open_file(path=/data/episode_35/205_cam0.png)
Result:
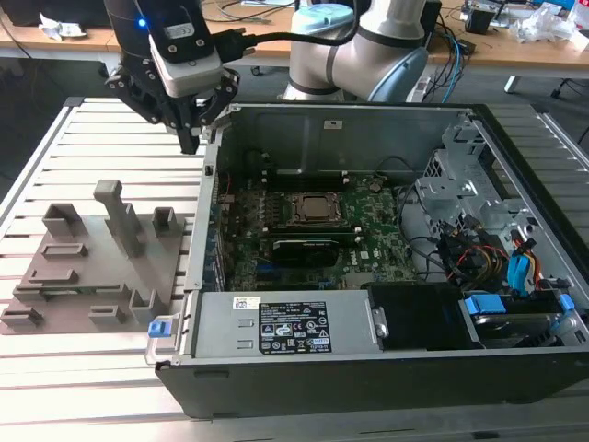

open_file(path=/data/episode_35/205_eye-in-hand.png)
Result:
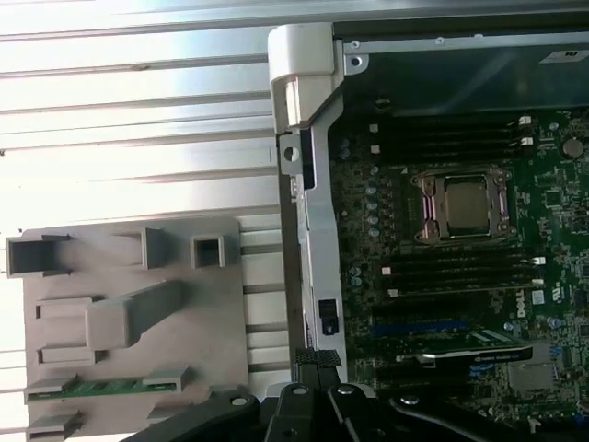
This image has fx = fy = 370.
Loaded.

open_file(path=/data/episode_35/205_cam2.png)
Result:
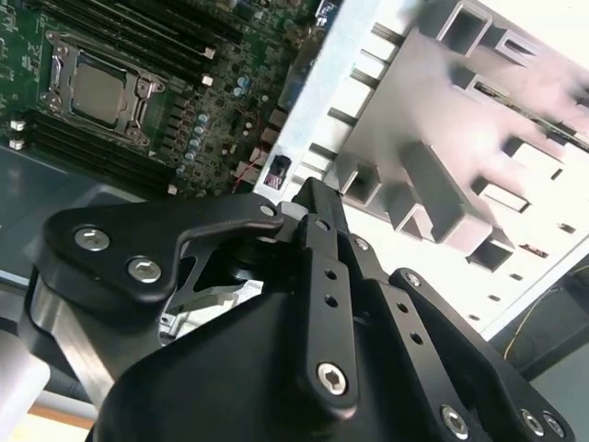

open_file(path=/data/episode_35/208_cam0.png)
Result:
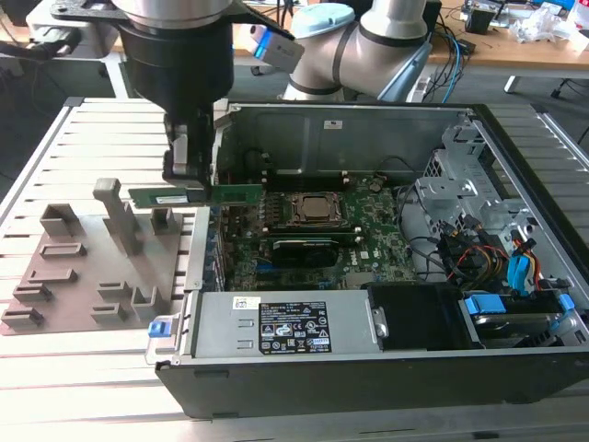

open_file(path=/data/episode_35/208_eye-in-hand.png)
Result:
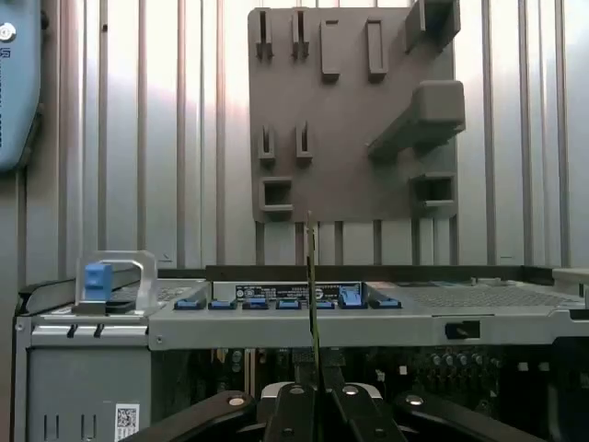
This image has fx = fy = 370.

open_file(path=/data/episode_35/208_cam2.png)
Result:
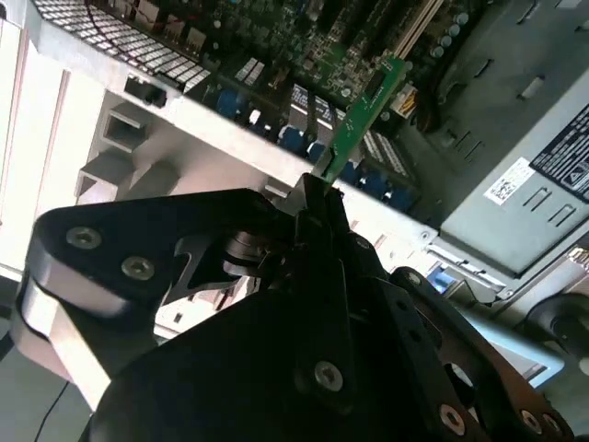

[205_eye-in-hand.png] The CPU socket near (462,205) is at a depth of 35.4 cm.
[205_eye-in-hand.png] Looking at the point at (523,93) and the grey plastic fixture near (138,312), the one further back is the point at (523,93).
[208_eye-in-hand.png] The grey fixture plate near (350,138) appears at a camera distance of 36.7 cm.
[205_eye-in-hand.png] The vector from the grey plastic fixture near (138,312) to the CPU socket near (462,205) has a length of 30.2 cm.
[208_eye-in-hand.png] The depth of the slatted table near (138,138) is 36.6 cm.
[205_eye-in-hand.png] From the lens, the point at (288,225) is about 35.6 cm away.
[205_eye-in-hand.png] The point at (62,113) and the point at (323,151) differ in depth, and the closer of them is the point at (323,151).
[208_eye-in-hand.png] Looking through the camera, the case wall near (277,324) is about 19.8 cm away.
